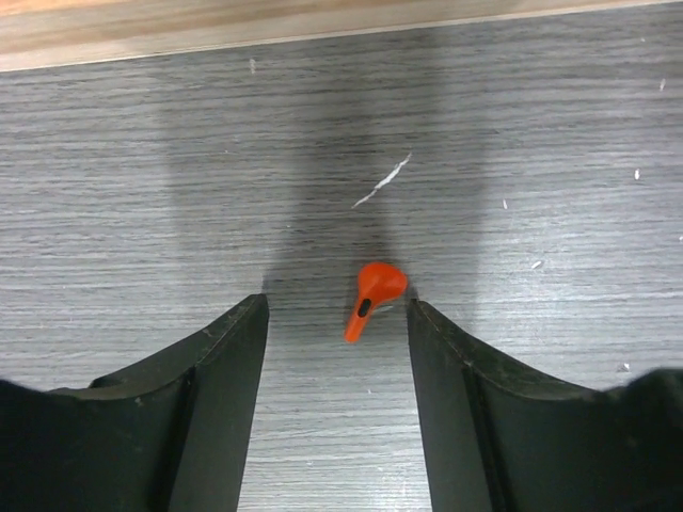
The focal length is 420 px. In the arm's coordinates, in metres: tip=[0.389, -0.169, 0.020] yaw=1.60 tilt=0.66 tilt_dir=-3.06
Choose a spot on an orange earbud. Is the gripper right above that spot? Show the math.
Orange earbud: pixel (382, 283)
Going straight down, the gripper lands at: (335, 302)
Offset right in the picture ≈ 0.016 m
Offset up in the picture ≈ 0.009 m
Picture right, in the arm's axes = (cos(yaw), sin(yaw)) = (cos(1.60), sin(1.60)) = (-0.029, 1.000)
Picture up, in the arm's axes = (-sin(yaw), cos(yaw)) = (-1.000, -0.029)
Move = offset right × picture right + offset up × picture up = 0.016 × (-0.029, 1.000) + 0.009 × (-1.000, -0.029) = (-0.009, 0.016) m
Target = tip + move = (0.389, -0.169) + (-0.009, 0.016) = (0.380, -0.153) m
Distance to move = √((-0.009)² + 0.016²) = 0.018 m
Lined up (within 0.02 m)? 0.018 < 0.02, so yes
